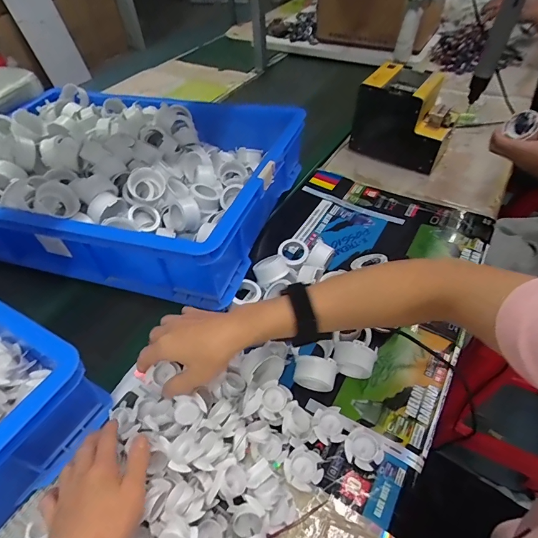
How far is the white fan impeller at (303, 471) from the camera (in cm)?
38.2
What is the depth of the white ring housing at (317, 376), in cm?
42.8
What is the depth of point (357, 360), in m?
0.423
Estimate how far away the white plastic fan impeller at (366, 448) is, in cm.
39.2
